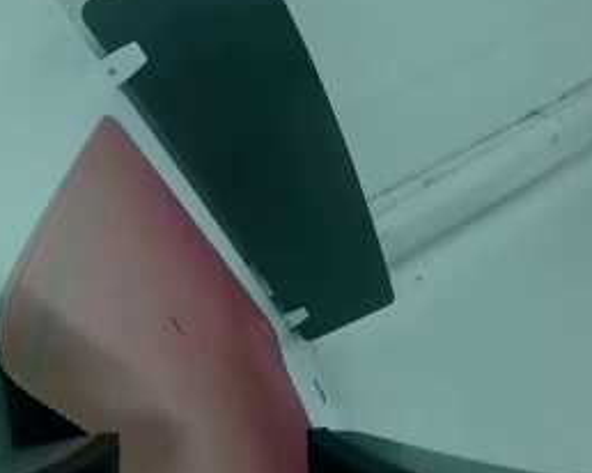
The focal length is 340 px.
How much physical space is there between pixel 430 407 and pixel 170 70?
86.9 centimetres

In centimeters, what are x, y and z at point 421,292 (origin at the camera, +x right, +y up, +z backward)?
(33.7, -14.6, -92.6)

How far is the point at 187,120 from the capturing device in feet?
1.549

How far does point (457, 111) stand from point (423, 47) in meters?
0.176

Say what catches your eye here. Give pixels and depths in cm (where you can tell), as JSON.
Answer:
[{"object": "dark panel", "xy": [239, 120], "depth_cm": 49.7}, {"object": "desk mat", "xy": [166, 366]}]

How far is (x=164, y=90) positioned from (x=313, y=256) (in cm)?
41.3

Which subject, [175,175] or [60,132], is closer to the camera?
[60,132]

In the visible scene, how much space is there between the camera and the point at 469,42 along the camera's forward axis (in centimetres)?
67.0

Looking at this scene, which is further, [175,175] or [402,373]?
[402,373]

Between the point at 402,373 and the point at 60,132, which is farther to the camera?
the point at 402,373

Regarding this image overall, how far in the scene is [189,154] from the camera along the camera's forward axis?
0.504m

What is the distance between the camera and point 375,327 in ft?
2.994

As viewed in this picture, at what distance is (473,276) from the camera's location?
90.8 cm

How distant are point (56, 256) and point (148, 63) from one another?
0.377 metres

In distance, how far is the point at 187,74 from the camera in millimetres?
435

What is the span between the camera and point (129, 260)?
17.1 centimetres

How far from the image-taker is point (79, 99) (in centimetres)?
27.9

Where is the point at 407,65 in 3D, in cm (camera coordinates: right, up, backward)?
(22.7, 33.5, -66.3)
